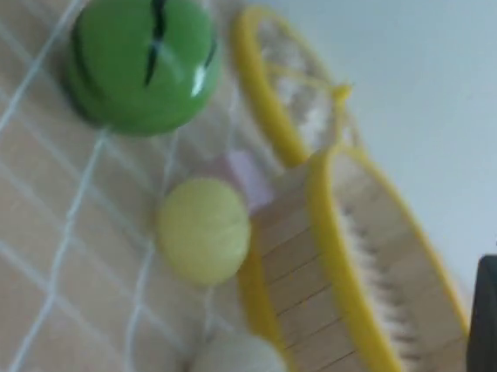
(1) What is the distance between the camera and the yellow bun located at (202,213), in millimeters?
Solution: ~385 mm
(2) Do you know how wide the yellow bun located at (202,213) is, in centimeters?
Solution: ~4.6 cm
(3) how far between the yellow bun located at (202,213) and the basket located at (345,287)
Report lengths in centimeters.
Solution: ~8.8 cm
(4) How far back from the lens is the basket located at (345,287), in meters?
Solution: ~0.413 m
